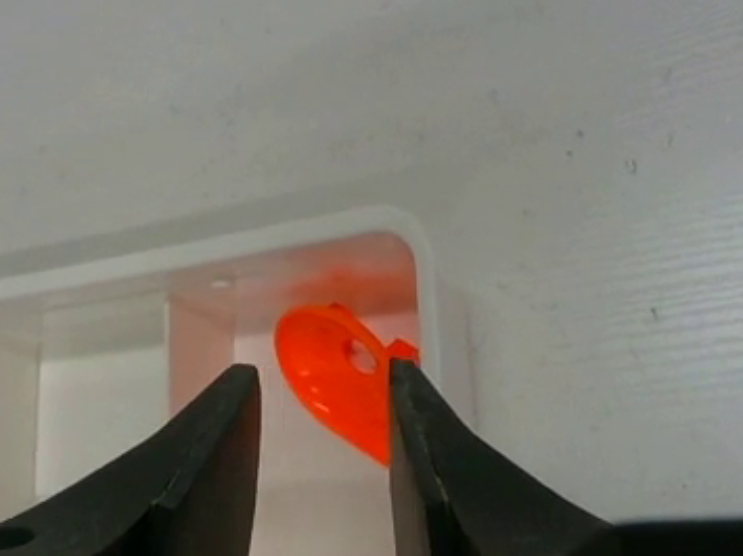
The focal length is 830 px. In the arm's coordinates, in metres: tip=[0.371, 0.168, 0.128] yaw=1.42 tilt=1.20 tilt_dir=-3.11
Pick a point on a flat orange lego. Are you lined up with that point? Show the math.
Flat orange lego: pixel (344, 373)
Going straight down, the gripper lands at: (488, 430)
Gap right in the image ≈ -0.037 m
Gap up in the image ≈ 0.017 m
Image right, in the arm's axes = (cos(yaw), sin(yaw)) = (cos(1.42), sin(1.42)) = (0.150, 0.989)
Image up, in the arm's axes = (-sin(yaw), cos(yaw)) = (-0.989, 0.150)
Move = gap right × image right + gap up × image up = -0.037 × (0.150, 0.989) + 0.017 × (-0.989, 0.150) = (-0.022, -0.034) m
Target = tip + move = (0.371, 0.168) + (-0.022, -0.034) = (0.349, 0.134) m
Length of the move = √((-0.022)² + (-0.034)²) = 0.040 m
Lined up (within 0.02 m)? 0.040 ≥ 0.02, so no
